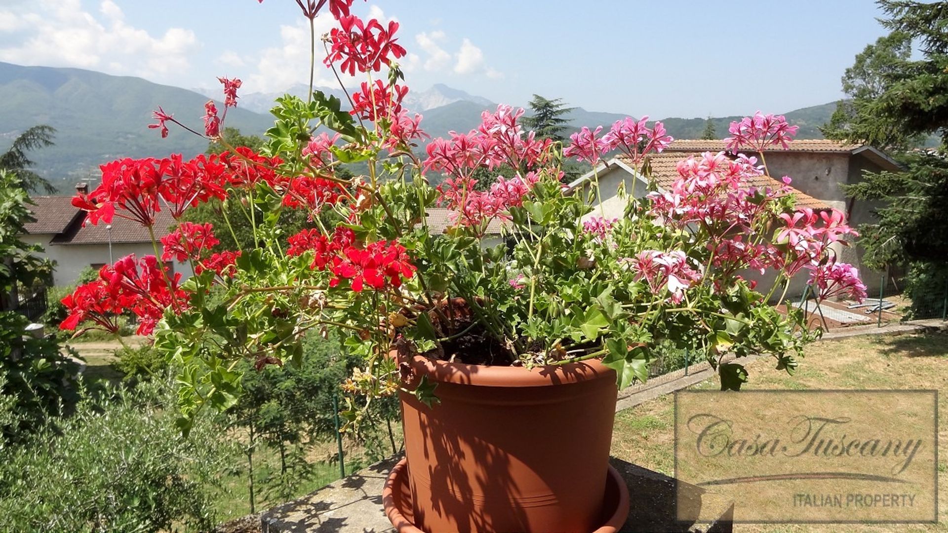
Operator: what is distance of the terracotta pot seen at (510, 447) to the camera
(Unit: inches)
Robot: Its depth is about 37.4 inches.
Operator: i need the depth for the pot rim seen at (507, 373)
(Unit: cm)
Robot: Maybe 92.8 centimeters.
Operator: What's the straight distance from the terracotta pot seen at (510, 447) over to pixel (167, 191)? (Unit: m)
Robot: Around 0.586 meters, point to point.
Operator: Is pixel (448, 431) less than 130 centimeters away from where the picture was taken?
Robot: yes
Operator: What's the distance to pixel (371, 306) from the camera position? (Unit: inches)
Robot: I'd say 38.5 inches.
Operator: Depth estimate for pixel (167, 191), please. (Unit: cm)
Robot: Somewhere near 92.3 centimeters.
